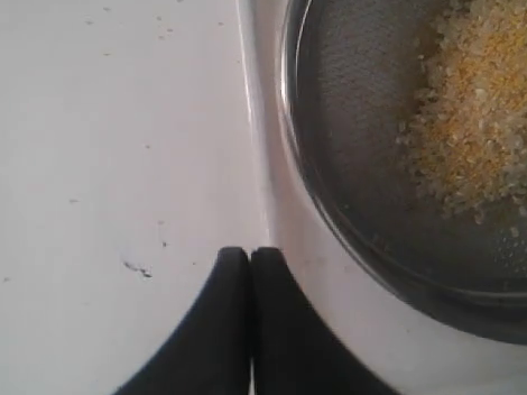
Answer left or right: which side of the sieve at (354, 65) is the hand on in the photo? Answer: left
In the camera image, which side of the hand is the grains at (511, 99) on: right or left? Answer: right
